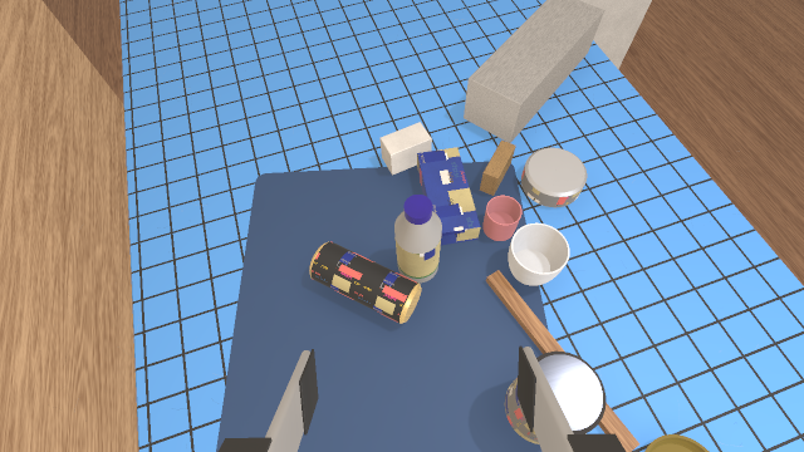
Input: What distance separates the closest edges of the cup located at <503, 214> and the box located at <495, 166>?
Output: About 2.9 cm.
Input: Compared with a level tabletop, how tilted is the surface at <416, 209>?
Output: About 0°.
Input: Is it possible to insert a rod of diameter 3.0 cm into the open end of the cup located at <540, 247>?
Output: Yes.
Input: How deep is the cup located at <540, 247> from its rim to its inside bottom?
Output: About 5.2 cm.
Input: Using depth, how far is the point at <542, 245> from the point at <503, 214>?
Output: About 7.1 cm.
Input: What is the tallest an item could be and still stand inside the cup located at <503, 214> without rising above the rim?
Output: About 3.7 cm.
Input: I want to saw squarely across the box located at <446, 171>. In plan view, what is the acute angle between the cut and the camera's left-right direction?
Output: About 6°.
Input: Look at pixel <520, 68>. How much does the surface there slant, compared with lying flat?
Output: About 0°.
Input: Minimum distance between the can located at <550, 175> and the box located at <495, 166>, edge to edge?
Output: About 2.1 cm.
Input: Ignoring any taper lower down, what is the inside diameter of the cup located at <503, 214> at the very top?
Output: About 4.3 cm.
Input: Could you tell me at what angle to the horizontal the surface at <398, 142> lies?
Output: About 0°.
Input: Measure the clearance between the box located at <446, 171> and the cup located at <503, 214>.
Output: About 1.1 cm.
